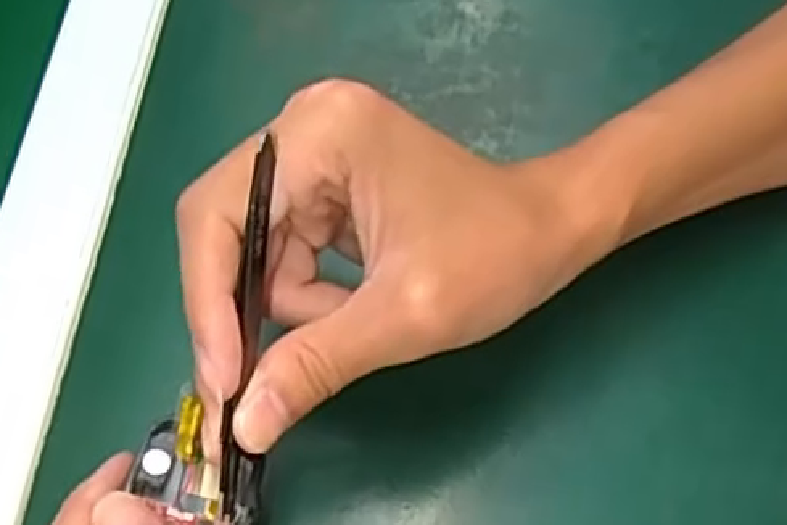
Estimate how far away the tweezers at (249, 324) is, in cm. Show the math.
Edges: (256, 153), (239, 505)
Real size across the line of sight ≈ 9.6 cm
Size in pixels = √((256 - 239)² + (505 - 153)²) = 352 px
Focal length ≈ 990 px
Depth = focal length · real size / size in pixels = 990 · 9.6 / 352 = 27.0 cm
